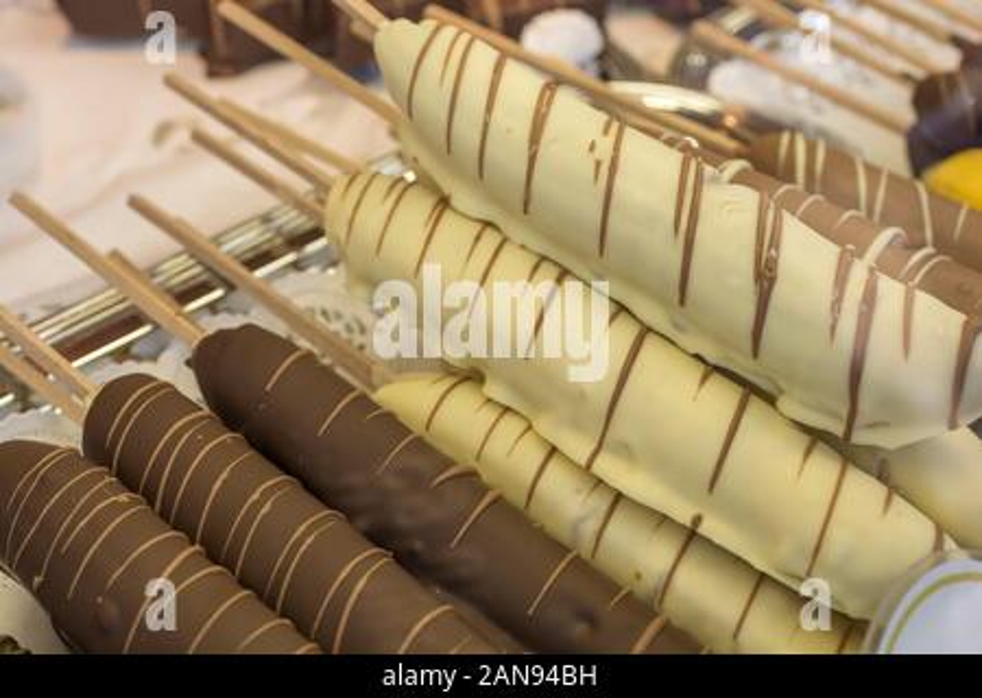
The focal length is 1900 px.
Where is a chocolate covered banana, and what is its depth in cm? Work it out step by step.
Position in the image: (644, 406)
Opposite edges: (330, 197), (893, 576)
Size in the image = √((893 − 330)² + (576 − 197)²) = 679 px
Physical size ≈ 14.1 cm
Depth = focal length × physical size ÷ size in the image = 1900 × 14.1 ÷ 679 = 39.5 cm
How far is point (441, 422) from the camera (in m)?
0.427
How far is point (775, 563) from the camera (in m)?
0.389
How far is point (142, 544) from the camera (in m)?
0.394
